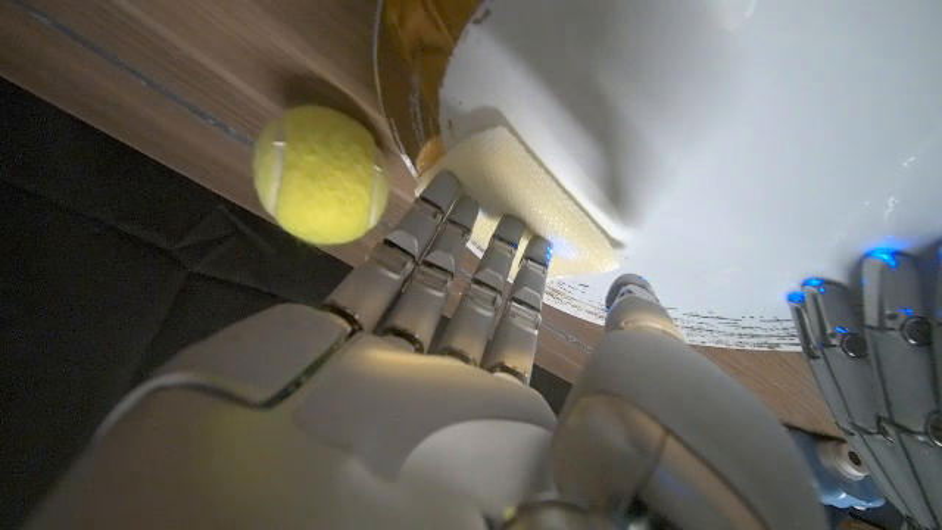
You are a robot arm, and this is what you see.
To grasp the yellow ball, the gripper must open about 57 mm.
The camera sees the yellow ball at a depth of 140 mm.
